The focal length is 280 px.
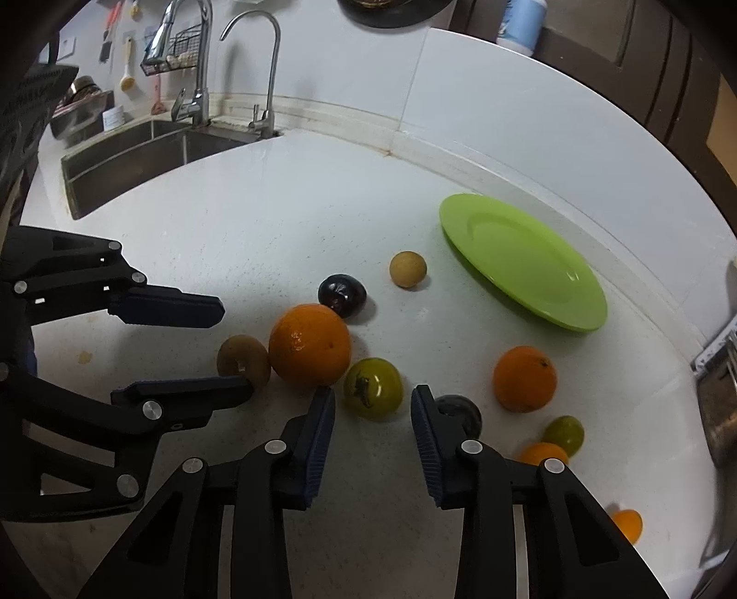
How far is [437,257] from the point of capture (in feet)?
0.780

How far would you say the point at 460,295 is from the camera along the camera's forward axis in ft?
0.689

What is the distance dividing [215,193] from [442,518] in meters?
0.326

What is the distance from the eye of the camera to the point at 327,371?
0.119 metres

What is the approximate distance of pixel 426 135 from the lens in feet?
1.244

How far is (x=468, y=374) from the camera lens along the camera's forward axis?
0.164m

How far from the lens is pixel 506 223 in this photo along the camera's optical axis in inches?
12.32

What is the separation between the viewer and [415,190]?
0.328 m

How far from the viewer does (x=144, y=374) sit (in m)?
0.116

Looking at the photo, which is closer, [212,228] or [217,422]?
[217,422]

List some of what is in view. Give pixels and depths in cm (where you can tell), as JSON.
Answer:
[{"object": "small orange fruit", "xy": [626, 525]}, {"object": "green tomato", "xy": [373, 388], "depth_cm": 12.0}, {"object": "big orange", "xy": [309, 343], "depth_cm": 11.7}, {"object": "dark plum", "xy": [342, 295], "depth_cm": 15.7}, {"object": "empty green plate", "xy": [520, 258], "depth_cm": 26.8}, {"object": "brown kiwi", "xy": [242, 361], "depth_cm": 11.3}]

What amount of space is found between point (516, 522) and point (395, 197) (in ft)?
1.032

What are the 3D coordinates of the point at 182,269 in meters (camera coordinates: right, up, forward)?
(-0.136, 0.034, 0.168)

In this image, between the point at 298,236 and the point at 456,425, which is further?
the point at 298,236

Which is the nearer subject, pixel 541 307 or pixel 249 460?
pixel 249 460

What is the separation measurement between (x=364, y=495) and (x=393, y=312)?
0.370 ft

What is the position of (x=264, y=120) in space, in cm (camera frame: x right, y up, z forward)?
(-19.1, 34.6, 38.5)

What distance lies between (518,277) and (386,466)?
8.22 inches
